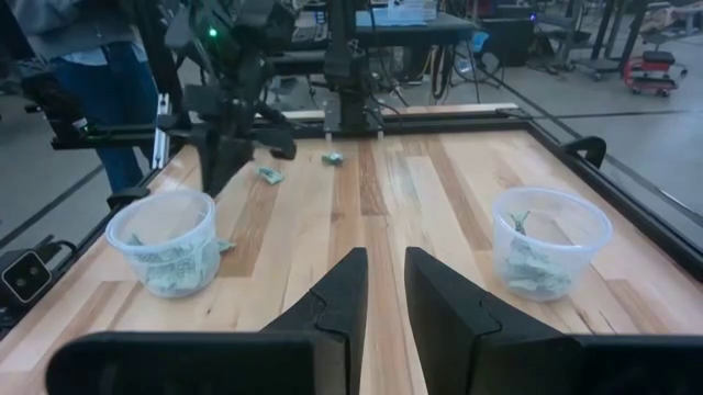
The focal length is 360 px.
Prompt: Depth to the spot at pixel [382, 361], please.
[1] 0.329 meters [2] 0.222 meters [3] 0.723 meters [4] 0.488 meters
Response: [1] 0.329 meters

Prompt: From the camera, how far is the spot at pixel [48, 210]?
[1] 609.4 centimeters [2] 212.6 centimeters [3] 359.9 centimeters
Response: [2] 212.6 centimeters

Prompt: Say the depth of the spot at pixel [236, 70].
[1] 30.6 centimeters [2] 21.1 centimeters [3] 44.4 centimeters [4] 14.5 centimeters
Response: [3] 44.4 centimeters

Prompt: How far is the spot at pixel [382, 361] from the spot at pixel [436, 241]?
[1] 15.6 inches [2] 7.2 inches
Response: [2] 7.2 inches

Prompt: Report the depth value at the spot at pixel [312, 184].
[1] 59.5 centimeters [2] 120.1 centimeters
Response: [1] 59.5 centimeters

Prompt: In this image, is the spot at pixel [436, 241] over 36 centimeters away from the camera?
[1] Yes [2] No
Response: [1] Yes

